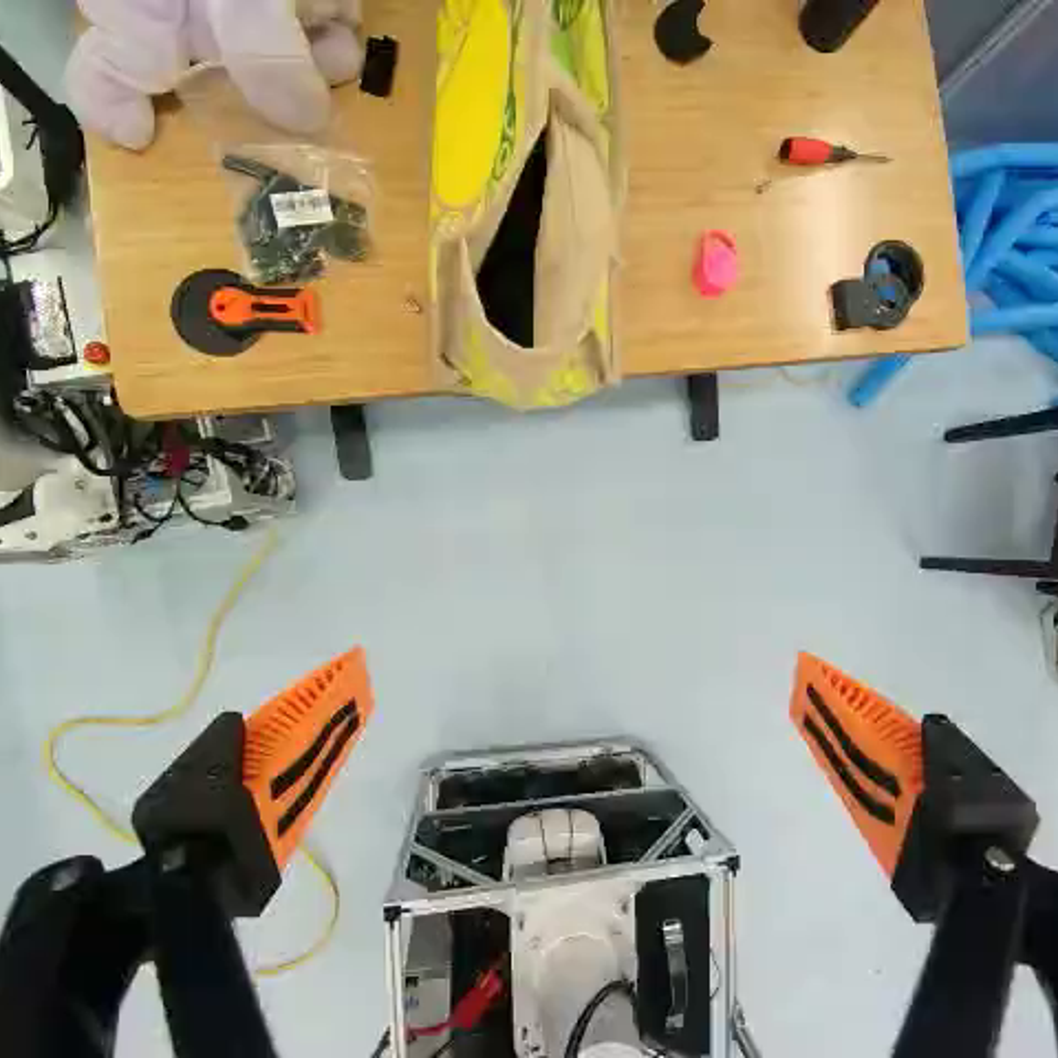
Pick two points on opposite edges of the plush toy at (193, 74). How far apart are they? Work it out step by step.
Physical size ≈ 26.4 cm
Endpoints: (67, 74), (355, 74)
Apparent size = 355 - 67 = 288 px
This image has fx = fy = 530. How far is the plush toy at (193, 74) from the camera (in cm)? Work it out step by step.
Distance = focal length · physical size / apparent size = 530 · 26.4 / 288 = 48.6 cm
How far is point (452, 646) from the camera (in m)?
1.26
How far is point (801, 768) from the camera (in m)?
1.44
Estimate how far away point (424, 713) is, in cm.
124.9
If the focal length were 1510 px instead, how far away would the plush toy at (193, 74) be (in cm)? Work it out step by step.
Distance = focal length · physical size / apparent size = 1510 · 26.4 / 288 = 138.4 cm
